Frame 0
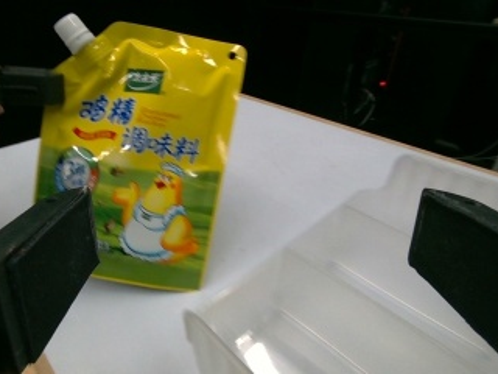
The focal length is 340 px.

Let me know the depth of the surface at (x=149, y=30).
26 centimetres
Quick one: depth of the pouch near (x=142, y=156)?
25 centimetres
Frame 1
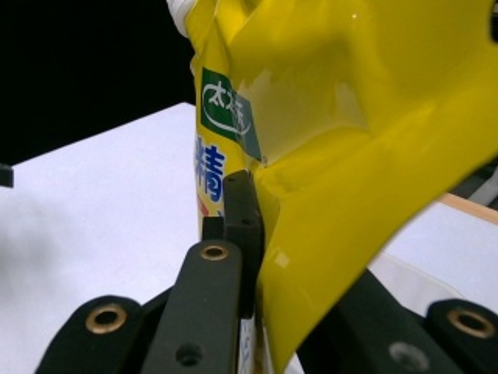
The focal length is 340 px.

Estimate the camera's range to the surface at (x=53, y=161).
53 centimetres
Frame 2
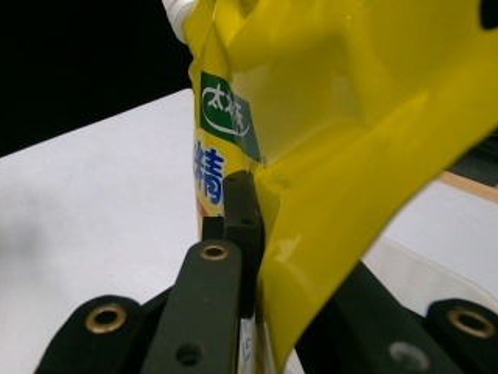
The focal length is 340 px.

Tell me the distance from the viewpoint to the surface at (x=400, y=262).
21 centimetres
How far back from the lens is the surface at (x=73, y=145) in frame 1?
58 centimetres
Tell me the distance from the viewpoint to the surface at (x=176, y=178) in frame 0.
25 centimetres
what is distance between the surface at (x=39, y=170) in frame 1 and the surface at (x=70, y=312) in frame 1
30 centimetres
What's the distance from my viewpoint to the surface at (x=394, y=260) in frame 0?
26 centimetres
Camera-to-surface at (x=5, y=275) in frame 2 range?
31 centimetres
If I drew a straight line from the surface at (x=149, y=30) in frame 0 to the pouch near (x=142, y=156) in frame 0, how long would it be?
10 centimetres
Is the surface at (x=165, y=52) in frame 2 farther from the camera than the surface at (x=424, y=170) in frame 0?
yes
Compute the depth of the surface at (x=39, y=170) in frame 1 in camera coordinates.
51 centimetres
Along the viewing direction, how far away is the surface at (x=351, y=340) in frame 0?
22 centimetres
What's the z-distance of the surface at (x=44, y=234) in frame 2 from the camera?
36 centimetres
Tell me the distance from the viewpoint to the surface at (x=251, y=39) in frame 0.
146 centimetres
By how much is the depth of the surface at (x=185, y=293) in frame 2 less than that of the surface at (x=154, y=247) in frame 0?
19 centimetres
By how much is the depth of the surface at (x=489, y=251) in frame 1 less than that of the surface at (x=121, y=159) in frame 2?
12 centimetres
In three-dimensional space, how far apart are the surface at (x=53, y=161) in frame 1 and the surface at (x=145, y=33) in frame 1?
68 centimetres
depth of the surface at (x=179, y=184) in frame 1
47 centimetres
